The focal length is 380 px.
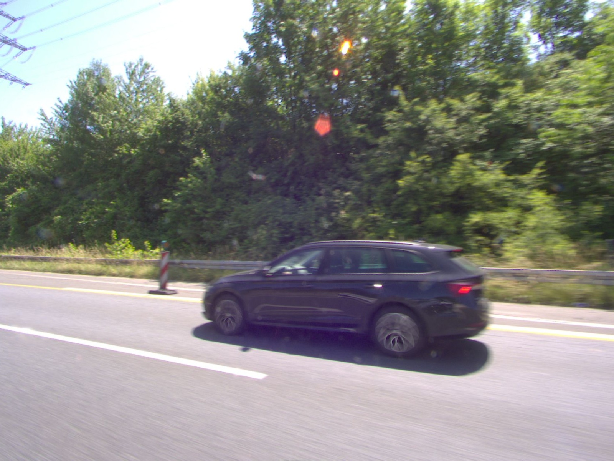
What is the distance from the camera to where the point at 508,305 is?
458 centimetres

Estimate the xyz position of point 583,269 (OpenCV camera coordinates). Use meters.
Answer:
(6.46, 0.89, 9.05)

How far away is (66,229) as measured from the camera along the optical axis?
24.4 m

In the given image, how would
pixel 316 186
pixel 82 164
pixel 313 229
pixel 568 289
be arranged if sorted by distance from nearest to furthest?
pixel 568 289 < pixel 313 229 < pixel 316 186 < pixel 82 164

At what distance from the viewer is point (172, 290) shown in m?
10.8

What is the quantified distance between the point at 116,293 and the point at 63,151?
24.8 m

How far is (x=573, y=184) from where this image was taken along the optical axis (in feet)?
42.6

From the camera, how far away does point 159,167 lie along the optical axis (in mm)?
23499

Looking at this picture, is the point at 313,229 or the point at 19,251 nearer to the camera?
the point at 313,229

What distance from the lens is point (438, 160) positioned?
13.8m

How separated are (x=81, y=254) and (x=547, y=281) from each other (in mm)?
21795

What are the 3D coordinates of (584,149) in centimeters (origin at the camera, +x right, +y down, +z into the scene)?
(844, -236, 1184)

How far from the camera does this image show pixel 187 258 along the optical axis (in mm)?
18157

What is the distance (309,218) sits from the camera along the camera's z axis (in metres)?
14.9

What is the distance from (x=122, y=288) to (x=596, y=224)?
15054 mm

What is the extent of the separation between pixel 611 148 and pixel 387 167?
6876 millimetres

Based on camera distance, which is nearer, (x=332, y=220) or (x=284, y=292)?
(x=284, y=292)

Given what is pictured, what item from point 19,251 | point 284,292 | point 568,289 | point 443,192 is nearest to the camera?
point 284,292

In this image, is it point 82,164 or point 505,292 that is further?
point 82,164

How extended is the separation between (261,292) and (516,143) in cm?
1207

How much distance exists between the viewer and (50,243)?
25.3 m

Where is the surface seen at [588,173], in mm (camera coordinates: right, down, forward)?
(9561, -1874, 13220)

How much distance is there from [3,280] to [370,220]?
46.6 ft
